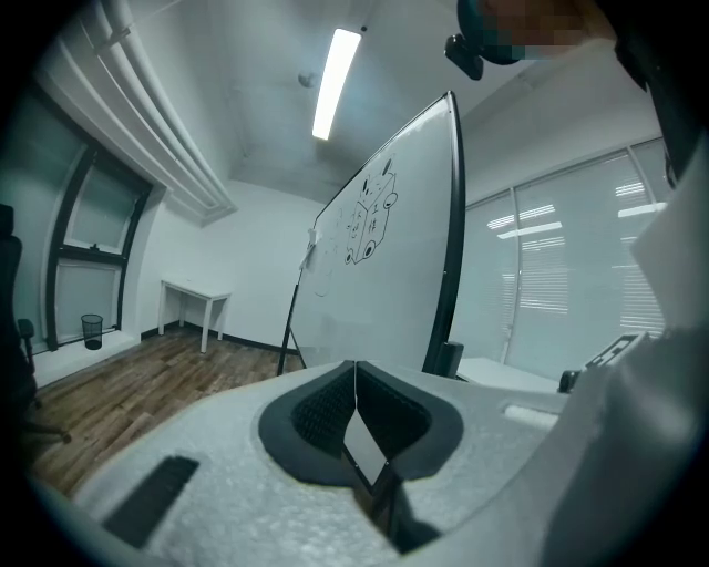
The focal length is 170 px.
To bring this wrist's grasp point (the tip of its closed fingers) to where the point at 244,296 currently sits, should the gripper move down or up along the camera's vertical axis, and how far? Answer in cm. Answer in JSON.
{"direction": "down", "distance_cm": 19.2}

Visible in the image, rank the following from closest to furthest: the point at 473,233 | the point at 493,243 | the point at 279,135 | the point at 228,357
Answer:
the point at 493,243 < the point at 473,233 < the point at 228,357 < the point at 279,135

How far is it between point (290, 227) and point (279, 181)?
953 millimetres

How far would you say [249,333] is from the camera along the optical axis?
2329 millimetres

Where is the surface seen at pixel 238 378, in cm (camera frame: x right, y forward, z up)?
(-127.2, 146.6, -107.5)

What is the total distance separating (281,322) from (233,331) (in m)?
0.816

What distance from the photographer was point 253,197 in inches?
93.45

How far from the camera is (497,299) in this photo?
3.831 ft

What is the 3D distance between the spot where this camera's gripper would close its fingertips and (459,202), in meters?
0.263

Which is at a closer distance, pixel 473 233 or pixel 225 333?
pixel 473 233

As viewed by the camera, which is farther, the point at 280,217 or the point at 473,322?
the point at 280,217

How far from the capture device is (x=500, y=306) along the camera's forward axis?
1136mm

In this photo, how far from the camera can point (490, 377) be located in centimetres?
73.0

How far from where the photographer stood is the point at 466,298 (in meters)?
1.484

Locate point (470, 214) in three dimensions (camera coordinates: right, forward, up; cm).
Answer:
(130.5, 160.3, 75.0)

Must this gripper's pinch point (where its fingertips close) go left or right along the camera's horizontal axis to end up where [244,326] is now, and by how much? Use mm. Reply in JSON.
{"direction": "left", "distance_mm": 1744}

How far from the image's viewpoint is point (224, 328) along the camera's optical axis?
2203mm

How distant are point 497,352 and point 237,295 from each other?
3.235 metres

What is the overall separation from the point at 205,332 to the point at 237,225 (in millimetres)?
1678

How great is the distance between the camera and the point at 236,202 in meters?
2.287

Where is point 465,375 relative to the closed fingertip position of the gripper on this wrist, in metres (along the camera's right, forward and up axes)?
(0.601, 0.636, -0.472)

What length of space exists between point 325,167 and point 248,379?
355.4 cm

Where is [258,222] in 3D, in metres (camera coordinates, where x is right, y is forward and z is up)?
(-1.545, 2.399, 0.942)

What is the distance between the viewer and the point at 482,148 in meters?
1.449

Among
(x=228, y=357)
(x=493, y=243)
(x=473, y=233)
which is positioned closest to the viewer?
(x=493, y=243)

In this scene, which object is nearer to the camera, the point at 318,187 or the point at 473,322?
the point at 473,322

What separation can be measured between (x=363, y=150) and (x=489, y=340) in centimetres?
320.9
